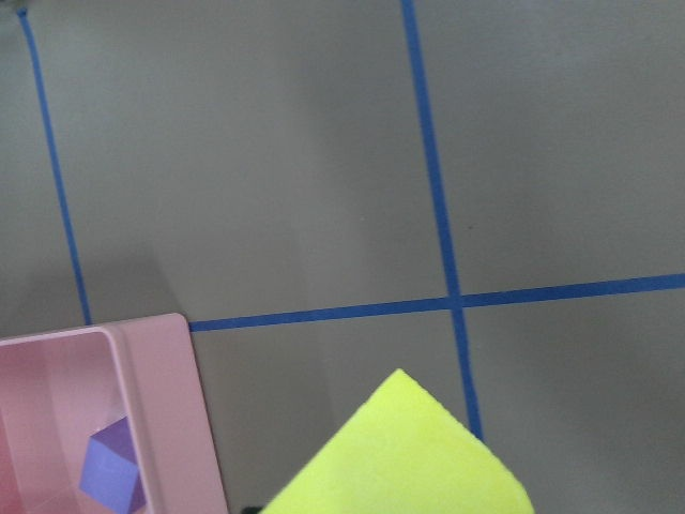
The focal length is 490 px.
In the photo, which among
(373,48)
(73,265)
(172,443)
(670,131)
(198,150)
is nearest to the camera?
(670,131)

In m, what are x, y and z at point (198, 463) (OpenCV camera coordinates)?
(-0.133, 0.192, 0.455)

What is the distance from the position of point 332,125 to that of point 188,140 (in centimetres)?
14.5

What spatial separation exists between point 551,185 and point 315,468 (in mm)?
309

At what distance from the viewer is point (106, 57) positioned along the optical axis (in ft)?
1.597

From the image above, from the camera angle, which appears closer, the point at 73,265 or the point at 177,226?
the point at 177,226

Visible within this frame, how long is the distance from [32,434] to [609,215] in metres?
0.643

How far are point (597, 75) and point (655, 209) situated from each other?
0.333ft

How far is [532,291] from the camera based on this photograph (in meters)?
0.371

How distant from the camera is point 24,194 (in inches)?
21.45

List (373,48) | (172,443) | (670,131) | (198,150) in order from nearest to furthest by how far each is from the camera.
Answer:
1. (670,131)
2. (373,48)
3. (172,443)
4. (198,150)

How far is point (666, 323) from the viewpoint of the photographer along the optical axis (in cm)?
34.7

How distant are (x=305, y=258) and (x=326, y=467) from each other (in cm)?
32.3

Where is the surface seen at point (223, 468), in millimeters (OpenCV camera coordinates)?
(-117, 210, 485)

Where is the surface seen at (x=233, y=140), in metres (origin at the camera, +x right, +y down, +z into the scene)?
(-0.099, -0.104, 0.448)

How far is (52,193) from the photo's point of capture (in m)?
0.530

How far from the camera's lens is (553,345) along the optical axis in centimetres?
37.2

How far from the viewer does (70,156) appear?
0.516m

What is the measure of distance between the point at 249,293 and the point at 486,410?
8.99 inches

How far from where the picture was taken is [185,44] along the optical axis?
1.492ft

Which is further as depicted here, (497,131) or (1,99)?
(1,99)

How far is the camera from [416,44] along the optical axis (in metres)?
0.383

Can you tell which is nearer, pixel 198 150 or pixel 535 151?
pixel 535 151
